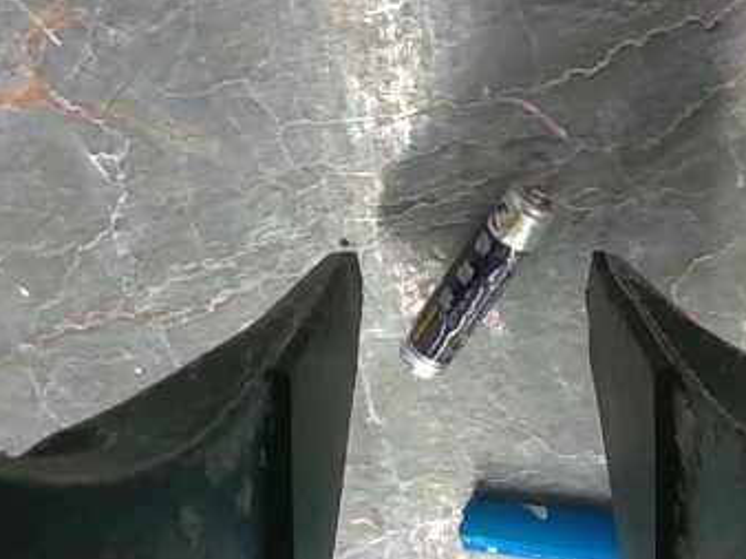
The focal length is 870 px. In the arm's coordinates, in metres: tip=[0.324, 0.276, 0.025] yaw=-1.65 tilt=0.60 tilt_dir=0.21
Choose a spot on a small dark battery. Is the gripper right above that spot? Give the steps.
Small dark battery: pixel (475, 248)
Where the gripper would land: (474, 268)
Error right in the picture ≈ 0.000 m
Error up in the picture ≈ 0.003 m
Picture right, in the arm's axes = (cos(yaw), sin(yaw)) = (cos(-1.65), sin(-1.65)) = (-0.079, -0.997)
Picture up, in the arm's axes = (-sin(yaw), cos(yaw)) = (0.997, -0.079)
Move = error right × picture right + error up × picture up = 0.000 × (-0.079, -0.997) + 0.003 × (0.997, -0.079) = (0.003, 0.000) m
Target = tip + move = (0.324, 0.276) + (0.003, 0.000) = (0.327, 0.276) m
Distance to move = √(0.003² + 0.000²) = 0.003 m
Lined up (within 0.02 m)? 0.003 < 0.02, so yes
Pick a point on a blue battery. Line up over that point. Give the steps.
Blue battery: pixel (544, 531)
Where the gripper would land: (474, 268)
Error right in the picture ≈ 0.014 m
Error up in the picture ≈ -0.057 m
Picture right, in the arm's axes = (cos(yaw), sin(yaw)) = (cos(-1.65), sin(-1.65)) = (-0.079, -0.997)
Picture up, in the arm's axes = (-sin(yaw), cos(yaw)) = (0.997, -0.079)
Move = error right × picture right + error up × picture up = 0.014 × (-0.079, -0.997) + (-0.057) × (0.997, -0.079) = (-0.058, -0.009) m
Target = tip + move = (0.324, 0.276) + (-0.058, -0.009) = (0.266, 0.267) m
Distance to move = √((-0.058)² + (-0.009)²) = 0.059 m
Lined up to begin with (within 0.02 m)? 0.059 ≥ 0.02, so no
